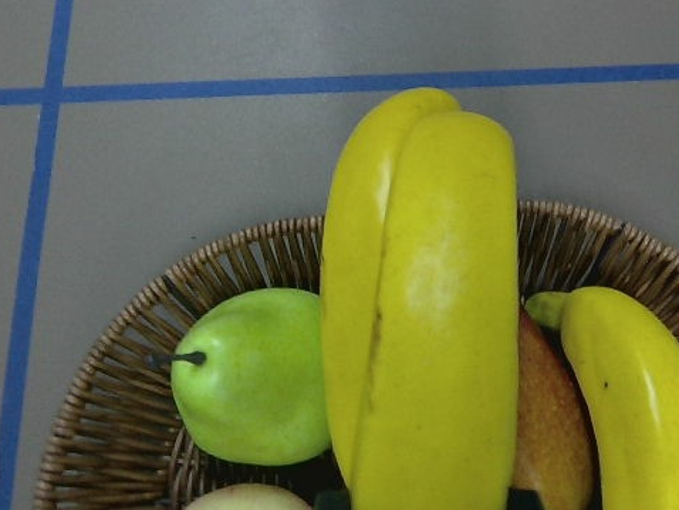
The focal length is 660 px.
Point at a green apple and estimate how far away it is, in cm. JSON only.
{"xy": [247, 388], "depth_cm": 23.3}
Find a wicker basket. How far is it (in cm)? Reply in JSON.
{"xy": [121, 452], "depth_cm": 28.0}
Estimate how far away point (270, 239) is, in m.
0.298
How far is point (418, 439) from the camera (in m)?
0.130
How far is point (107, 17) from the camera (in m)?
0.376
